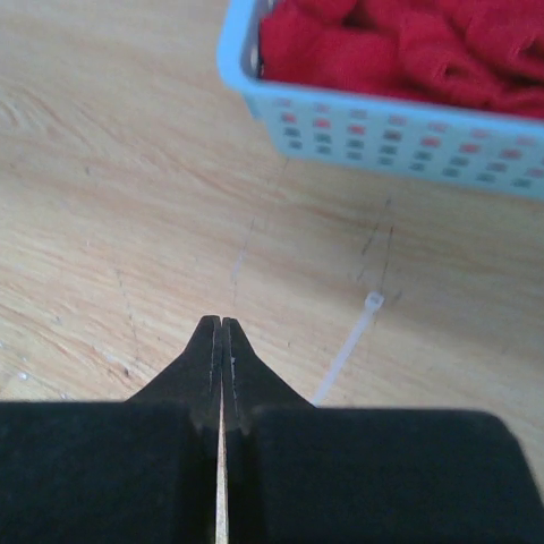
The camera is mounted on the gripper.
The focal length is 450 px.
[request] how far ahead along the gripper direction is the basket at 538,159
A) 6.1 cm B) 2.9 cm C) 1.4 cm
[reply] A
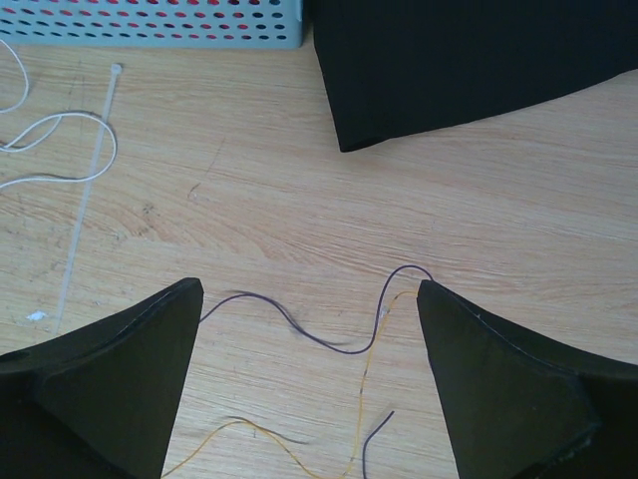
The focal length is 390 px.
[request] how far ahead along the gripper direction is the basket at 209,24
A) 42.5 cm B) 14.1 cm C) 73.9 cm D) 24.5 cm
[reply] D
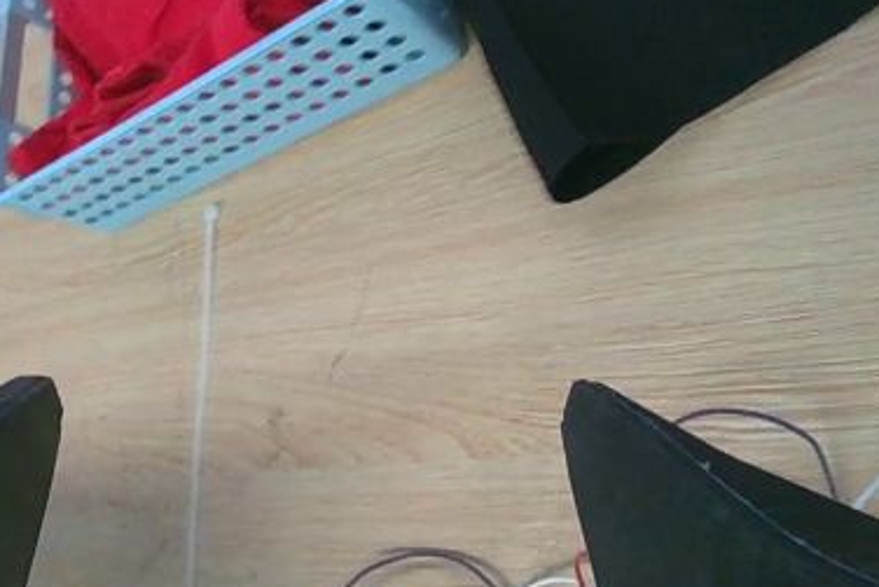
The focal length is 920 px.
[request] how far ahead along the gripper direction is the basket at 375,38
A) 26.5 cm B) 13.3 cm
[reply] A
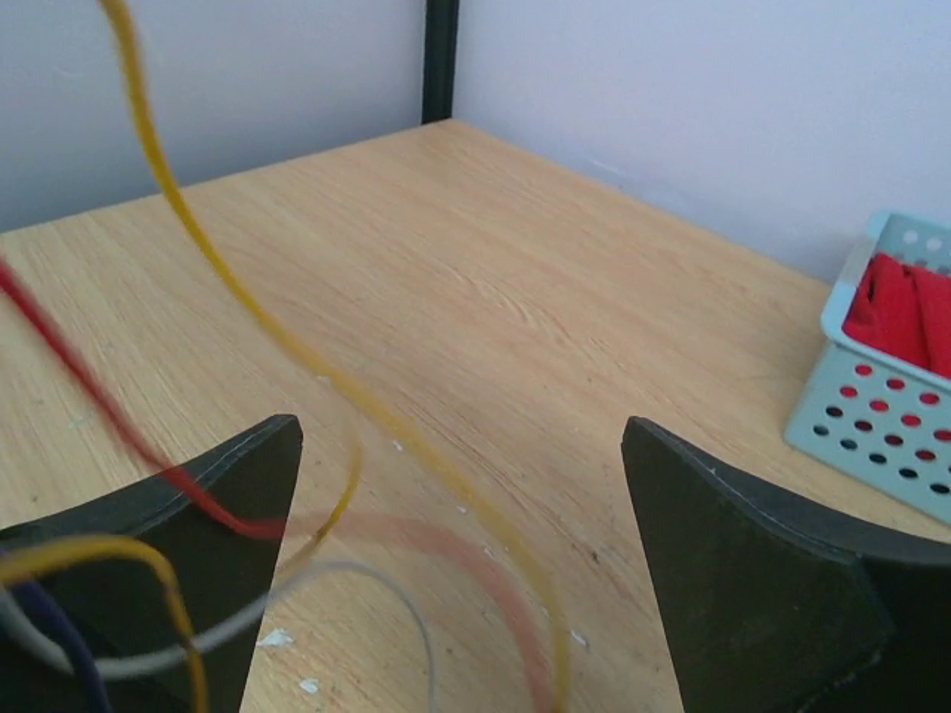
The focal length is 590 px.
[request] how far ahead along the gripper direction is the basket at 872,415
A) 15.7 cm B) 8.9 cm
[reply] B
